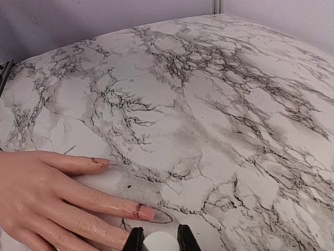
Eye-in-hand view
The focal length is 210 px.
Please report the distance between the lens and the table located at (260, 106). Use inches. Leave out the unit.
9.7

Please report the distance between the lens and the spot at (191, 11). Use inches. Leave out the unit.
27.2

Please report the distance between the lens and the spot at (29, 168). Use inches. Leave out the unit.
5.8

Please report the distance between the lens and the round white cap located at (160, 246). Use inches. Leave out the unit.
2.9

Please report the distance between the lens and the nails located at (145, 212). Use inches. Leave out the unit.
5.3

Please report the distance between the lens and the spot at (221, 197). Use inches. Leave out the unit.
6.3

